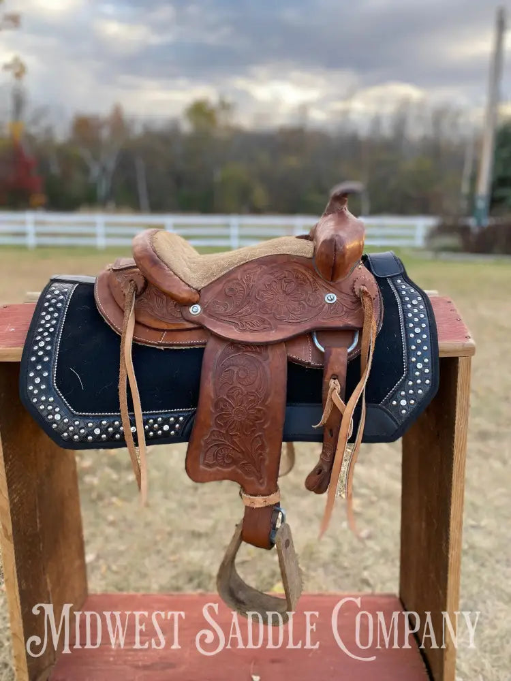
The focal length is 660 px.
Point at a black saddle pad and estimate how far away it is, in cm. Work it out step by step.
Location: (173, 372)
Edge pixels: (20, 378), (435, 361)
Apparent size = √((435 − 20)² + (378 − 361)²) = 415 px
Real size ≈ 61.9 cm
Distance from the camera = focal length × real size / apparent size = 660 × 61.9 / 415 = 98.4 cm
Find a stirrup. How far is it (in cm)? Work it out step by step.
Location: (251, 594)
Edge pixels: (229, 607), (294, 552)
Apparent size = √((294 − 229)² + (607 − 552)²) = 85 px
Real size ≈ 13.7 cm
Distance from the camera = focal length × real size / apparent size = 660 × 13.7 / 85 = 106.4 cm
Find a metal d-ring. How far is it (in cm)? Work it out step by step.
Location: (323, 349)
Edge pixels: (314, 342), (358, 341)
Apparent size = √((358 − 314)² + (342 − 341)²) = 44 px
Real size ≈ 6.4 cm
Distance from the camera = focal length × real size / apparent size = 660 × 6.4 / 44 = 96.0 cm
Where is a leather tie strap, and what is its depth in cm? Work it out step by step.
Location: (346, 423)
Edge pixels: (321, 534), (366, 289)
Apparent size = √((366 − 321)² + (534 − 289)²) = 249 px
Real size ≈ 35.7 cm
Distance from the camera = focal length × real size / apparent size = 660 × 35.7 / 249 = 94.6 cm
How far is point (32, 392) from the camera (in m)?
0.948
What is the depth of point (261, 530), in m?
0.997
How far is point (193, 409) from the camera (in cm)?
98.4
